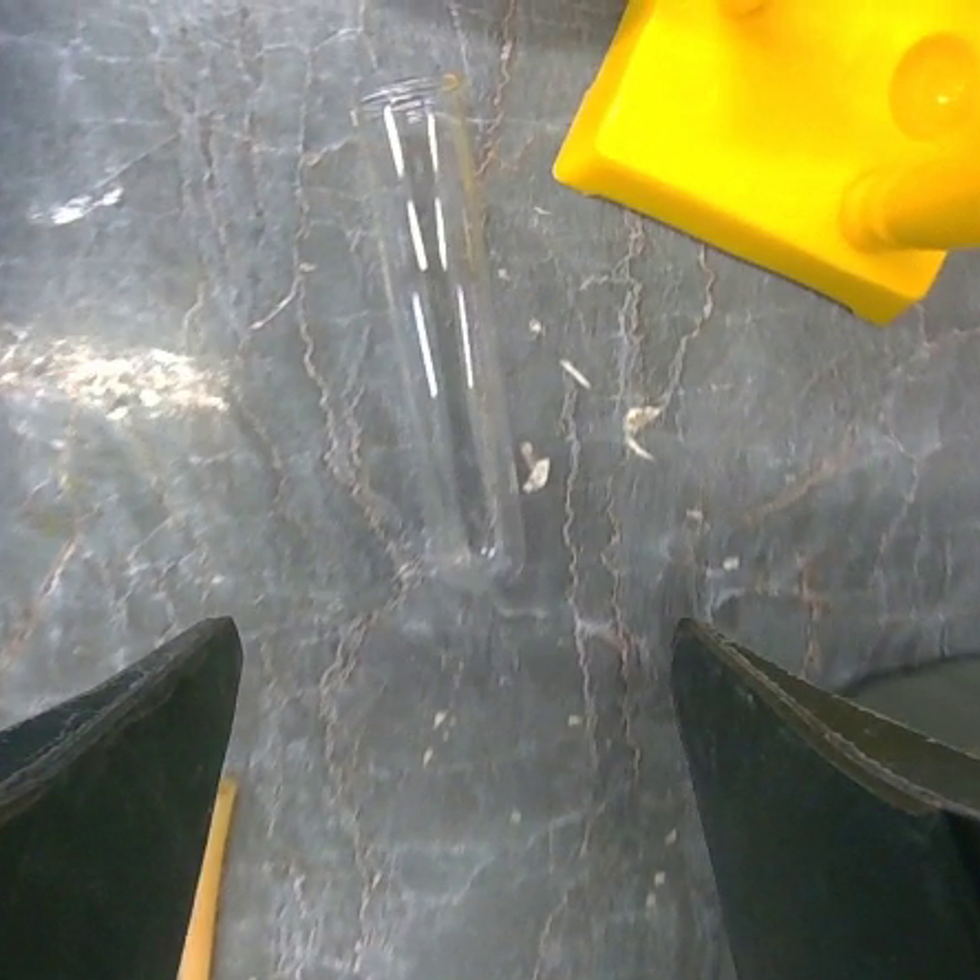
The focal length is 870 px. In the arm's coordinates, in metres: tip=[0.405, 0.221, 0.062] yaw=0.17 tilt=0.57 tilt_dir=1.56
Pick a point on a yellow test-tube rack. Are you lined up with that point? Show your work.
Yellow test-tube rack: at (797, 133)
Spot straight below the gripper: (430, 559)
Gap right in the image ≈ 0.068 m
Gap up in the image ≈ 0.088 m
Image right, in the arm's axes = (cos(yaw), sin(yaw)) = (cos(0.17), sin(0.17)) = (0.986, 0.169)
Image up, in the arm's axes = (-sin(yaw), cos(yaw)) = (-0.169, 0.986)
Move = gap right * image right + gap up * image up = 0.068 * (0.986, 0.169) + 0.088 * (-0.169, 0.986) = (0.052, 0.098) m
New position = tip + move = (0.405, 0.221) + (0.052, 0.098) = (0.457, 0.319) m
Length of the move = sqrt(0.052^2 + 0.098^2) = 0.111 m
Lined up (within 0.02 m)? 0.111 >= 0.02, so no
